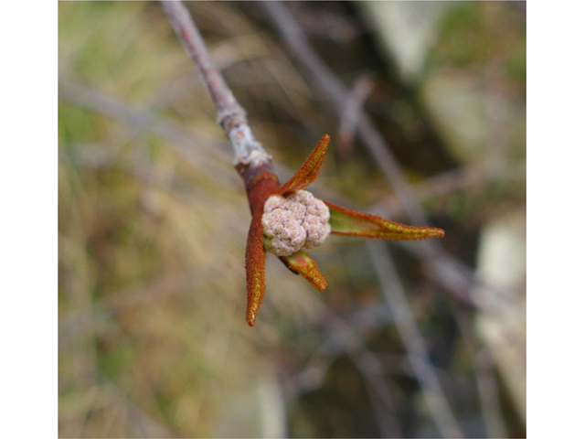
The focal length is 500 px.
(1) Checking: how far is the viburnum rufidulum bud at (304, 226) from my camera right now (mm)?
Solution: Estimated at 72 millimeters.
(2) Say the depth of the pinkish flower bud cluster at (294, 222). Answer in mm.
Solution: Its depth is about 71 millimeters.
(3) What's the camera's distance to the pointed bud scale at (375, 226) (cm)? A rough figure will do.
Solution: Its depth is about 8 centimeters.
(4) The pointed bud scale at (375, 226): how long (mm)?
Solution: Looks like 17 millimeters.
